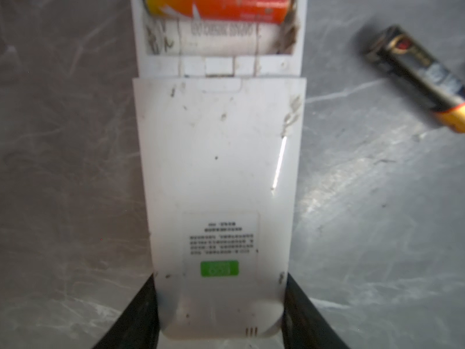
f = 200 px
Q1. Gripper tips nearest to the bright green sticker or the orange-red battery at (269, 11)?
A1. the bright green sticker

